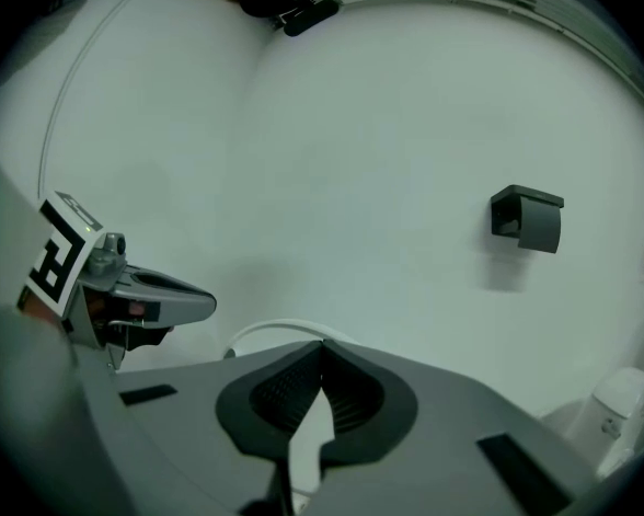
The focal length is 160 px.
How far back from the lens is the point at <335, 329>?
From where the picture was taken, the point at <335, 329> is about 18.8 inches away.
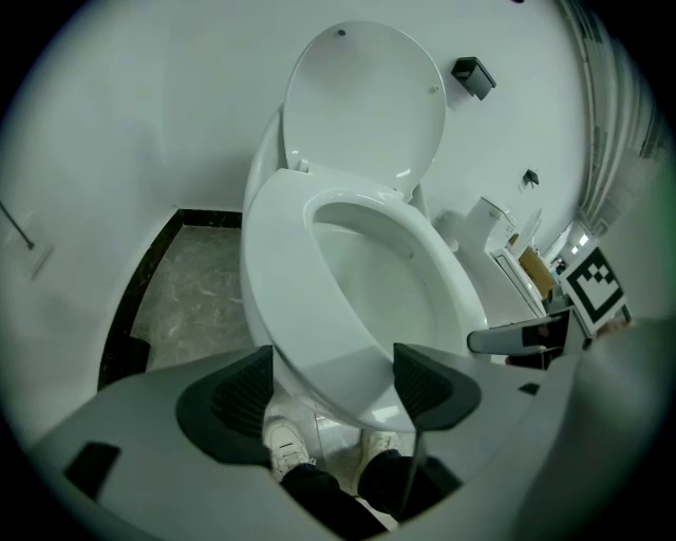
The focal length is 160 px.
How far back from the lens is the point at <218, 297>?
From where the picture was taken, the point at <218, 297> is about 18.6 inches away.
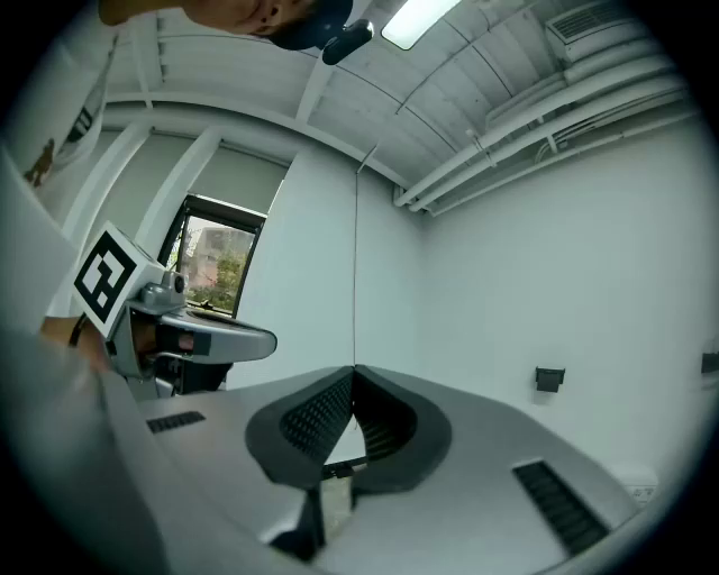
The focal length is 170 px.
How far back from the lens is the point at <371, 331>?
From where the picture was taken, the point at <371, 331> is about 53.6 inches away.
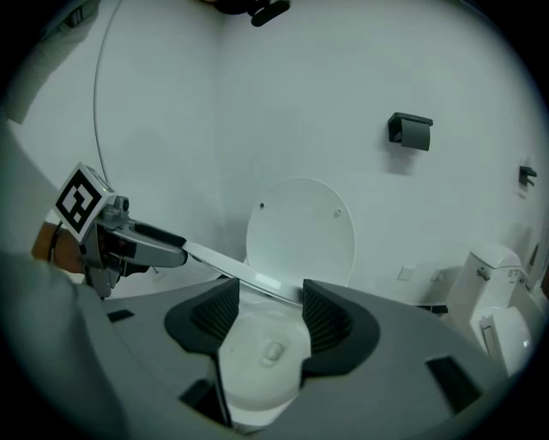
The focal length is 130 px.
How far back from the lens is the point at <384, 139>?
From where the picture was taken, the point at <384, 139> is about 16.5 inches away.
